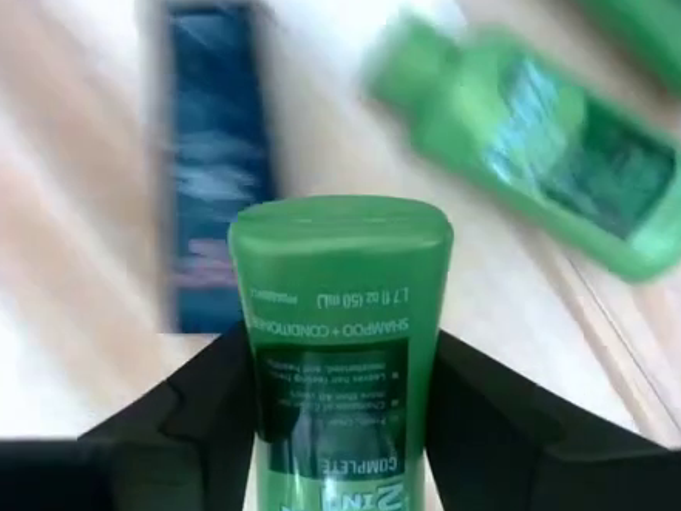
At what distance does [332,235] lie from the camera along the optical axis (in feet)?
0.244

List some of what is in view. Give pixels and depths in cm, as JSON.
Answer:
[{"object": "small green bottle", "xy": [343, 331], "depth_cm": 7.6}]

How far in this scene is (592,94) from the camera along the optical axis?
0.454 feet

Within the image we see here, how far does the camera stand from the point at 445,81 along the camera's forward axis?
134 mm

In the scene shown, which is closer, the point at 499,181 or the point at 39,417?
the point at 499,181

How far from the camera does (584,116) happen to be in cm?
13.7

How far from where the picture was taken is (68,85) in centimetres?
15.0

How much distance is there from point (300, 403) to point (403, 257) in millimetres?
28

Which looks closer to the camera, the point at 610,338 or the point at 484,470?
the point at 484,470

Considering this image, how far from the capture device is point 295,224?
0.076 meters

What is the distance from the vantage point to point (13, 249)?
161mm

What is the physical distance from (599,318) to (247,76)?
0.454ft

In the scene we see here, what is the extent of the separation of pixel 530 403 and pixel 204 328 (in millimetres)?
113

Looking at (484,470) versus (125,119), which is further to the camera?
(125,119)

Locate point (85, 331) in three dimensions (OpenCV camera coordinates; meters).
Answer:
(-0.091, 0.027, 0.169)

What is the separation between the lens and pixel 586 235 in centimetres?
14.8

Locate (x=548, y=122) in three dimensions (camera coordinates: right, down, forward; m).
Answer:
(0.054, -0.035, 0.136)

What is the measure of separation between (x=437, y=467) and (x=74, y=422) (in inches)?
5.82
